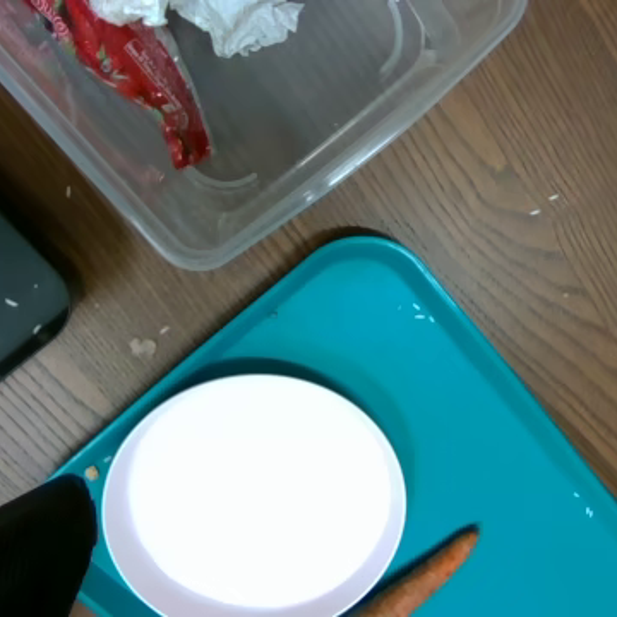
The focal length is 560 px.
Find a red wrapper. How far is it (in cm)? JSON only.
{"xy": [122, 52], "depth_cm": 26.8}
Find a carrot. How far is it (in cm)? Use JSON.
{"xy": [437, 566], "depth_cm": 38.1}
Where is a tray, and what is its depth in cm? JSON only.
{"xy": [357, 326], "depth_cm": 34.8}
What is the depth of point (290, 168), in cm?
31.9
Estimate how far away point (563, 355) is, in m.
0.376
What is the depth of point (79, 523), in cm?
9.1
